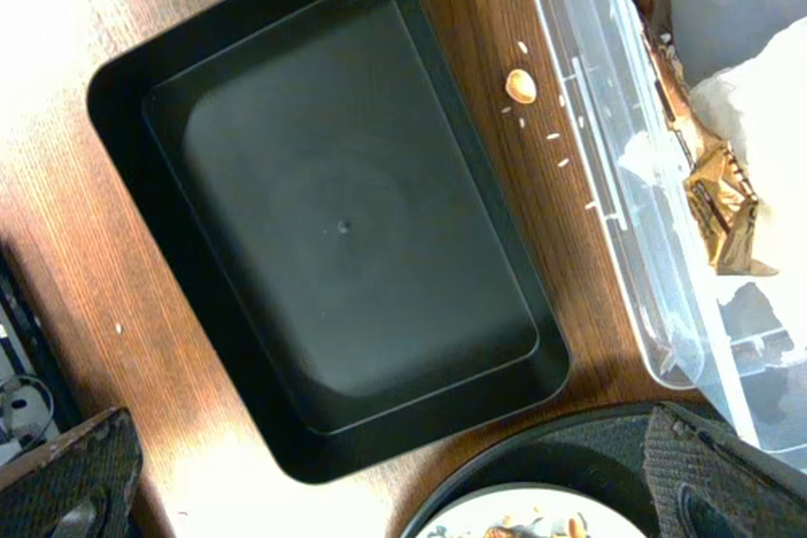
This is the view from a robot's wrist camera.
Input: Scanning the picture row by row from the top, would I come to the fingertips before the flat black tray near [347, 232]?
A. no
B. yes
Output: A. no
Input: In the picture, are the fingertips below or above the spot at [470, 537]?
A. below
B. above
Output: B. above
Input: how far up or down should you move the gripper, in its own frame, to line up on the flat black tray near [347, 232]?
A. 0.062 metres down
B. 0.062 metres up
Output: A. 0.062 metres down
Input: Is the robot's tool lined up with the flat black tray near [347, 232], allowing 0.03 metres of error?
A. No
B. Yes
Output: A. No
